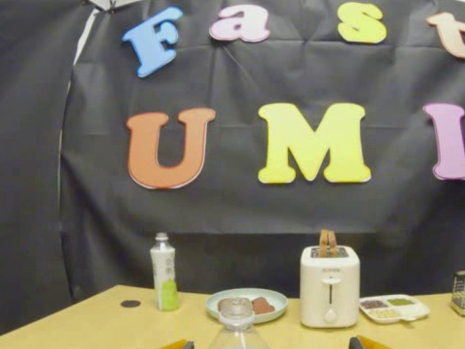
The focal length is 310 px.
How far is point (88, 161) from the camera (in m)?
0.90
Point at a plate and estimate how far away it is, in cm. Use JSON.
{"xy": [270, 295], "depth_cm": 80.6}
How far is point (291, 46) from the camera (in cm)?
93.3
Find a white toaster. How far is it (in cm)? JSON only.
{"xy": [330, 274], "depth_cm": 59.3}
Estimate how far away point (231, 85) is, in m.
0.95
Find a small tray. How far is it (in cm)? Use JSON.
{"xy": [390, 307], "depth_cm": 66.7}
